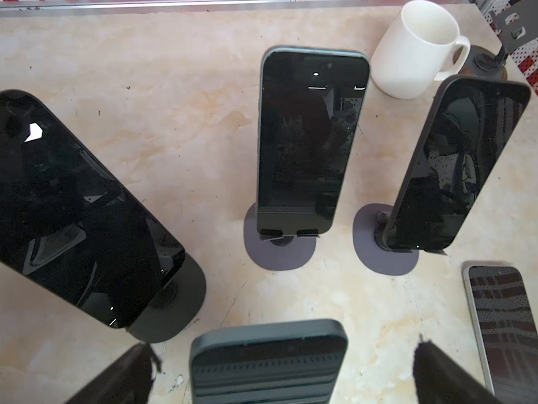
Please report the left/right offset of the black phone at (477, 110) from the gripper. 14.5 centimetres right, approximately.
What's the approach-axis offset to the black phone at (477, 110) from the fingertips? Around 14.5 centimetres to go.
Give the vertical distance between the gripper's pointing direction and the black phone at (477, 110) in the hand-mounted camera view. The black phone at (477, 110) is 5.3 centimetres up.
